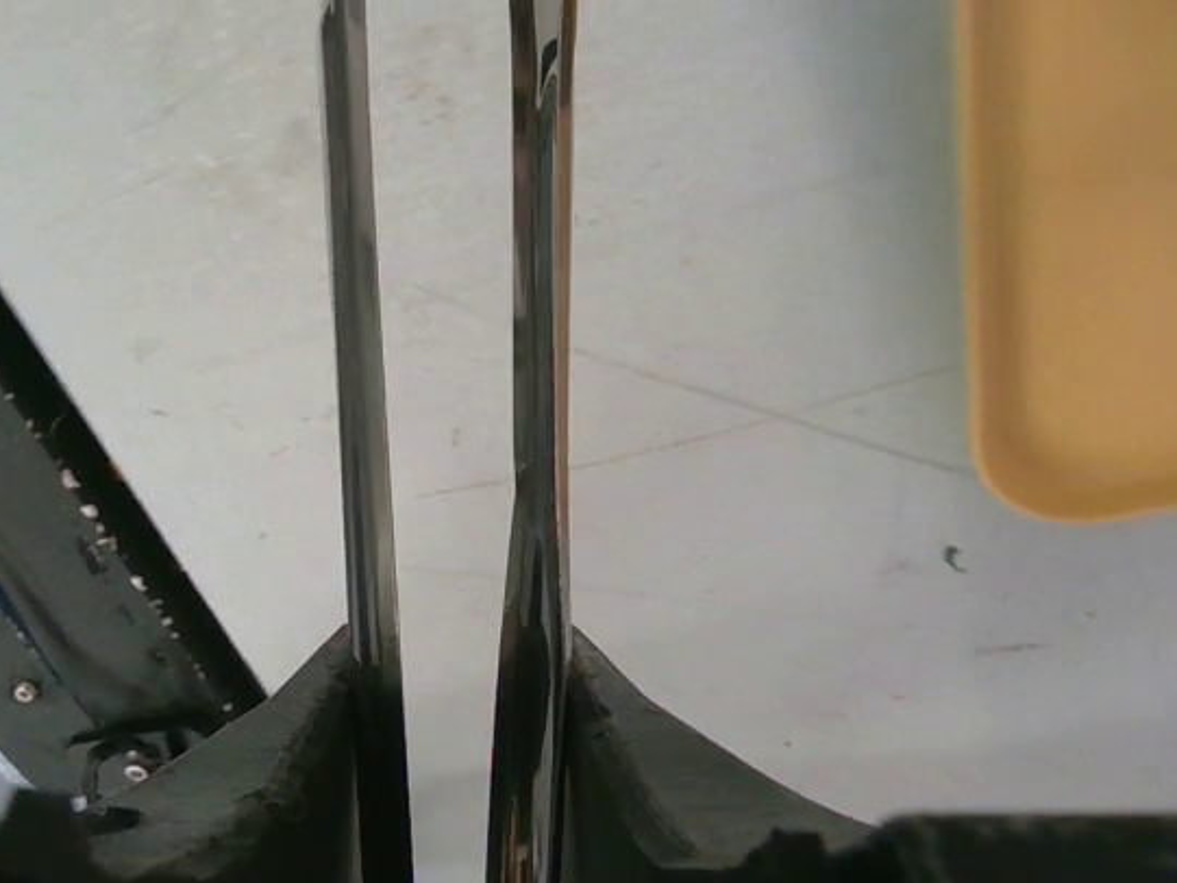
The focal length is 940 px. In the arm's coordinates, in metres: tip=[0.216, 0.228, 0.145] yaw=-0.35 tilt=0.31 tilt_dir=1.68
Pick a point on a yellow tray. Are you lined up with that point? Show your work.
Yellow tray: pixel (1167, 118)
Where the gripper would land: (528, 305)
Error right in the image ≈ 0.145 m
Error up in the image ≈ 0.052 m
Image right, in the arm's axes = (cos(yaw), sin(yaw)) = (cos(-0.35), sin(-0.35)) = (0.939, -0.343)
Image up, in the arm's axes = (-sin(yaw), cos(yaw)) = (0.343, 0.939)
Move = error right × image right + error up × image up = 0.145 × (0.939, -0.343) + 0.052 × (0.343, 0.939) = (0.154, -0.001) m
Goal = tip + move = (0.216, 0.228) + (0.154, -0.001) = (0.370, 0.227) m
Distance to move = √(0.154² + (-0.001)²) = 0.154 m
Lined up (within 0.02 m)? 0.154 ≥ 0.02, so no
